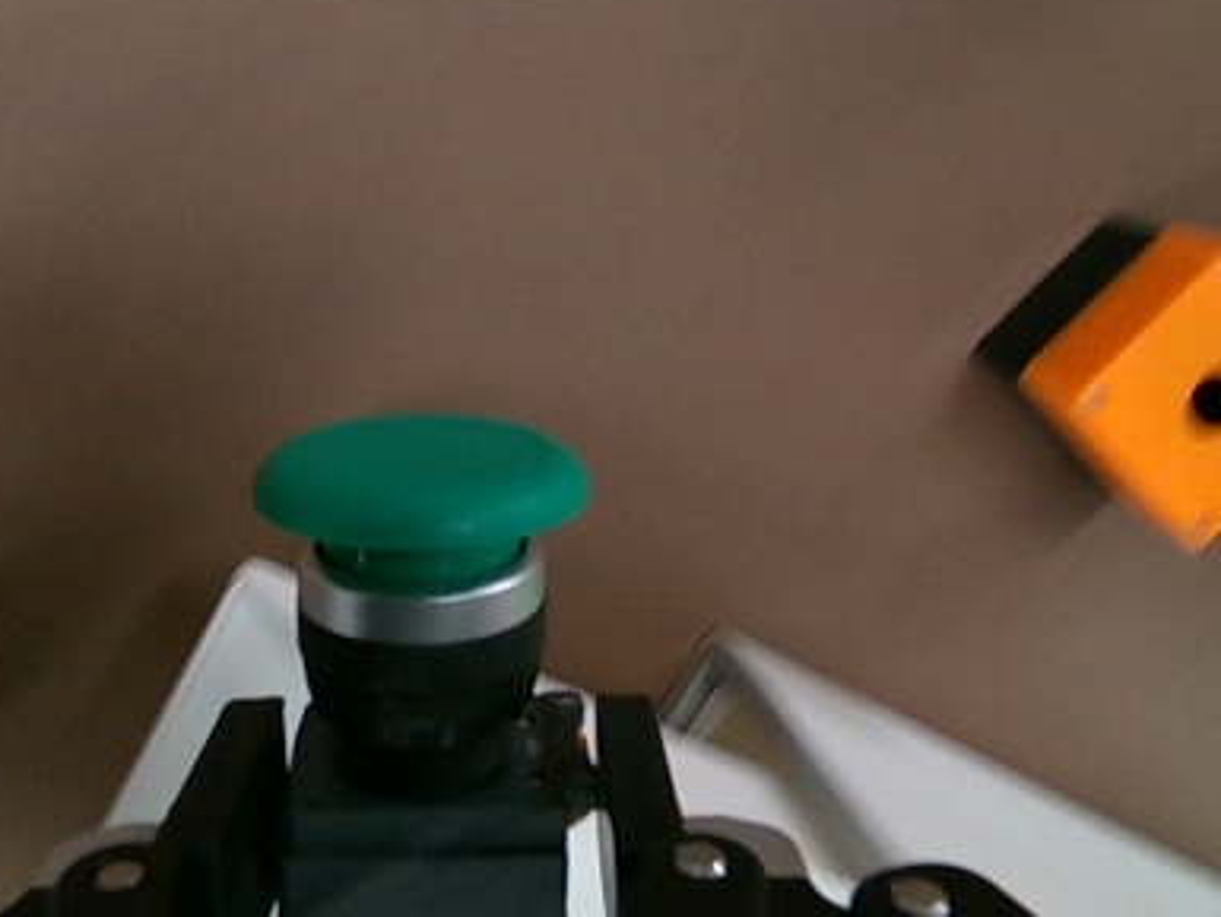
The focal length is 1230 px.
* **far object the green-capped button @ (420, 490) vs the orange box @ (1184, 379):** orange box
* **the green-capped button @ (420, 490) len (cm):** 3.6
